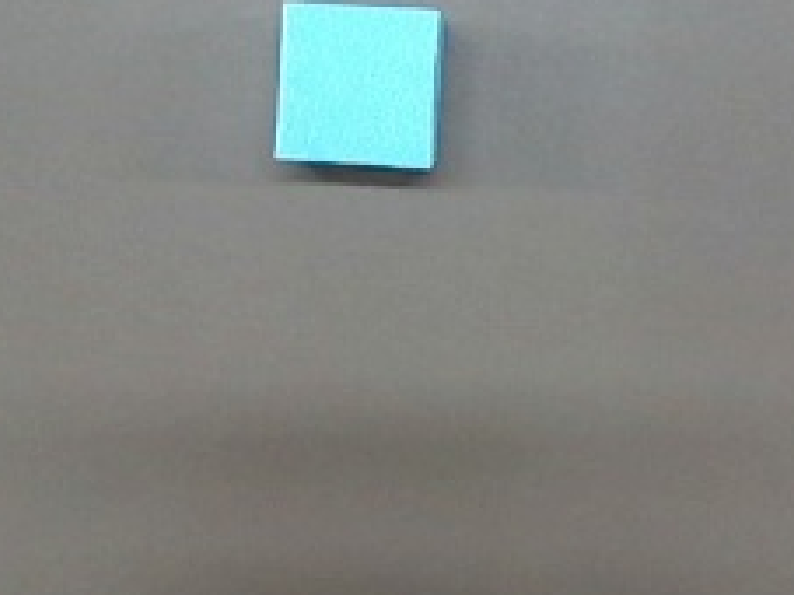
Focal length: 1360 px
- For my lab report, what is the width of the blue block? Tell me briefly.
- A grasp on the blue block requires a jaw opening of about 0.061 m.
- If I'm looking through this camera, how far away is the blue block? Tell me briefly.
- Seen from the camera, the blue block lies at a depth of 0.524 m.
